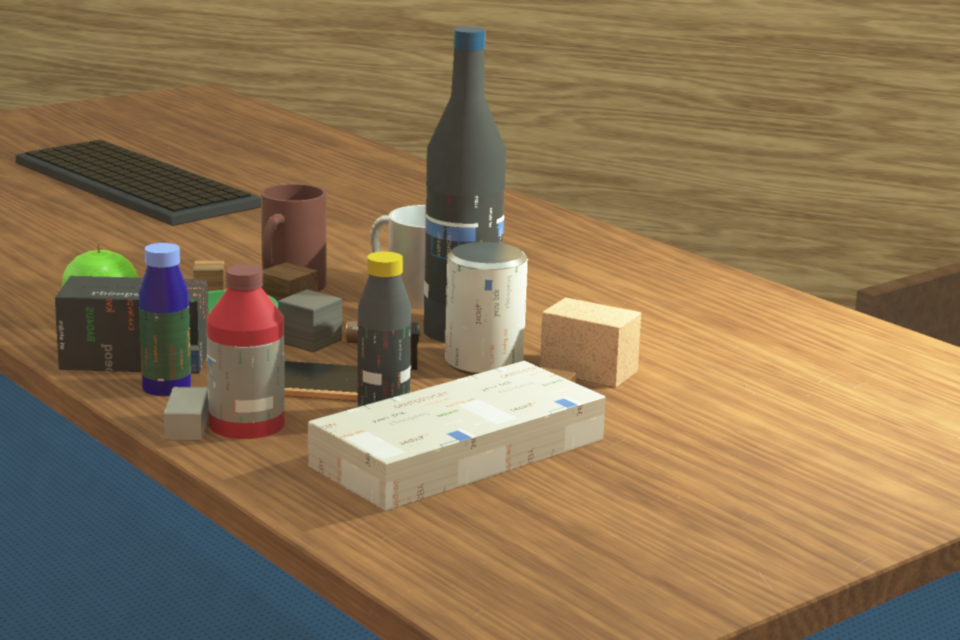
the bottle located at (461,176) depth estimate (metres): 1.69
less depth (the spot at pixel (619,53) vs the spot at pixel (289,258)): spot at pixel (289,258)
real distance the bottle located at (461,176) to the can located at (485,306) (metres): 0.13
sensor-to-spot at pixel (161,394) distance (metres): 1.60
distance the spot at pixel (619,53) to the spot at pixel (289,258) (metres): 2.43
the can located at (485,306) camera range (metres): 1.64
